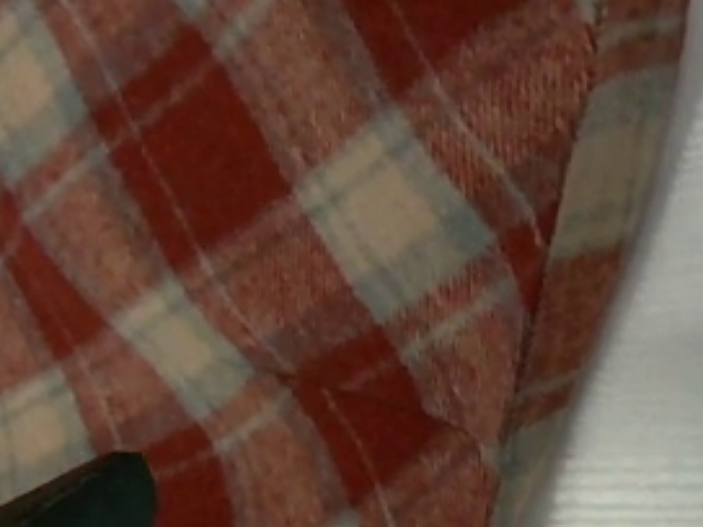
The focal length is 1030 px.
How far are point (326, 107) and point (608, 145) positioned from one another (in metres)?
0.07

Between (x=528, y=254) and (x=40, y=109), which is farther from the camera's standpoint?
(x=40, y=109)

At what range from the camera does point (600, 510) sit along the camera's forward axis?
0.878ft

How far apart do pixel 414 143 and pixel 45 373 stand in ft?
0.59

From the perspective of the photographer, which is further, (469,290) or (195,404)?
(195,404)

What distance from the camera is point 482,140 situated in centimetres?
22.8

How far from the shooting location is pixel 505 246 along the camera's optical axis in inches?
9.40

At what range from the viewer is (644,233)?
0.25m

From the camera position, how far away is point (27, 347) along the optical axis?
36.2 centimetres

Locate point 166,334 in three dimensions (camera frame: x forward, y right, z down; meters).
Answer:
(0.310, -0.054, 0.021)

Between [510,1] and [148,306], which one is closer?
[510,1]

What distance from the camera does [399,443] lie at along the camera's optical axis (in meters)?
0.28

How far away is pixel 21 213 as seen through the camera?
341mm

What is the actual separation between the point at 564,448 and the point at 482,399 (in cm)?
3.2

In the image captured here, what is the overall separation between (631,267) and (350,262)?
72 millimetres

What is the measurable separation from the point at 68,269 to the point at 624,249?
0.18 meters

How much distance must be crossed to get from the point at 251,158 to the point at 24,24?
8.9cm

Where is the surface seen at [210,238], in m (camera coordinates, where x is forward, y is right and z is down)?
(0.288, -0.038, -0.006)

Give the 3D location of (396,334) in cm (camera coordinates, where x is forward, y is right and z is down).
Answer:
(26.7, 1.2, 1.9)

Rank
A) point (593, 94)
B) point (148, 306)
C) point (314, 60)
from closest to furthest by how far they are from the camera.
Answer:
point (593, 94), point (314, 60), point (148, 306)

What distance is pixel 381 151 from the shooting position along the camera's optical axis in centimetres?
24.6

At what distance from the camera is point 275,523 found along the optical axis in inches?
12.00

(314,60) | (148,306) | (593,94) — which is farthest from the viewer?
(148,306)
